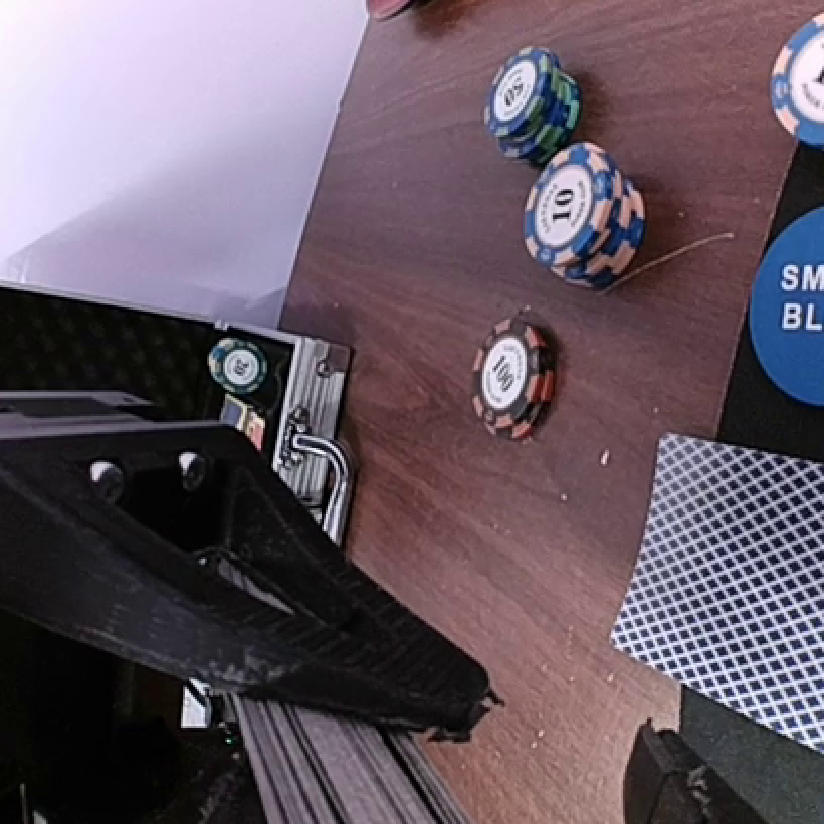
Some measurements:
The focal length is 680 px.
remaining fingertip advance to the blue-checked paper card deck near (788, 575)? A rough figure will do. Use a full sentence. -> Projected onto the approach axis, the distance from the fingertips to the blue-checked paper card deck near (788, 575) comes to 5 centimetres.
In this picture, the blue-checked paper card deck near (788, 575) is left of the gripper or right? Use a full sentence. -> The blue-checked paper card deck near (788, 575) lies to the gripper's right.
